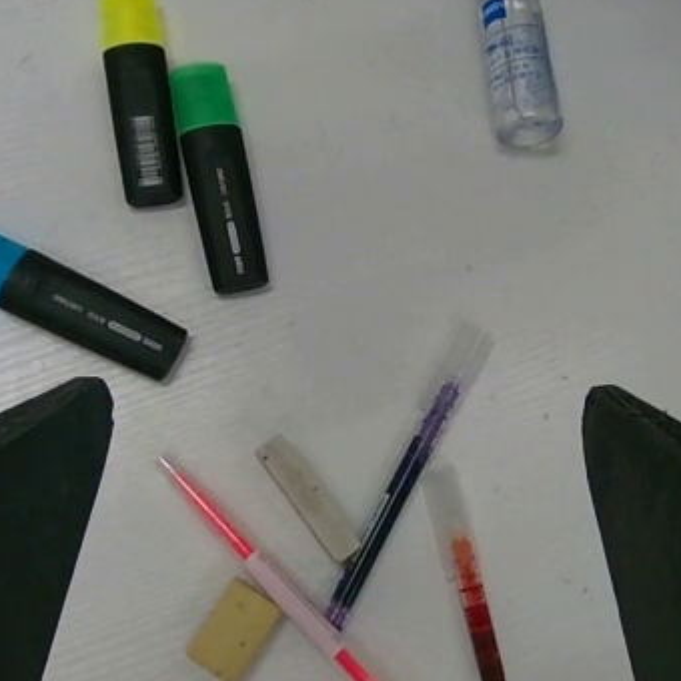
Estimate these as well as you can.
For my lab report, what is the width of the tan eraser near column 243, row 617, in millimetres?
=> Approximately 22 millimetres.
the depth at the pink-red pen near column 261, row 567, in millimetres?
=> Approximately 295 millimetres.
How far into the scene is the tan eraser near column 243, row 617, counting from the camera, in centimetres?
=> Approximately 29.0 centimetres.
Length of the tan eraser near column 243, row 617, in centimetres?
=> Approximately 3.2 centimetres.
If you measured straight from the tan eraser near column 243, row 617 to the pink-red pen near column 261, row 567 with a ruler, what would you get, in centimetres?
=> Approximately 1.9 centimetres.
